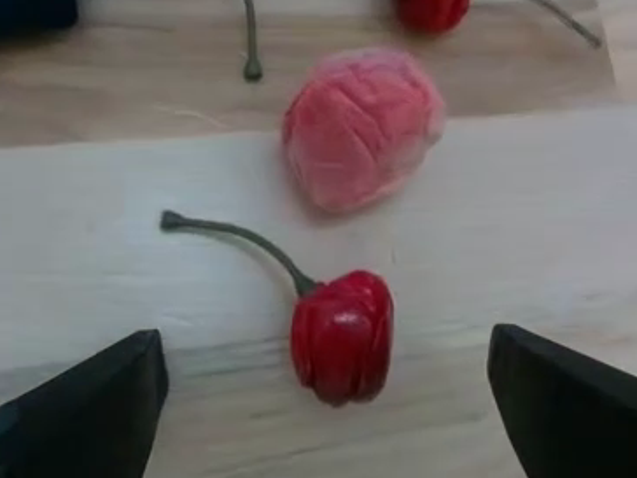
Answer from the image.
> Which is nearer to us in this shot, the spot at pixel (564, 79) or the spot at pixel (42, 326)?
the spot at pixel (42, 326)
> distance from camera to the spot at pixel (378, 240), in metres?
0.121 metres
> How far is the spot at pixel (536, 366) from where the picture was taken, in metres?
0.092 metres
> The spot at pixel (573, 237) is how far from the camera, in metres?
0.132 metres
> distance from camera to the spot at pixel (277, 41), in metres?
0.124 metres
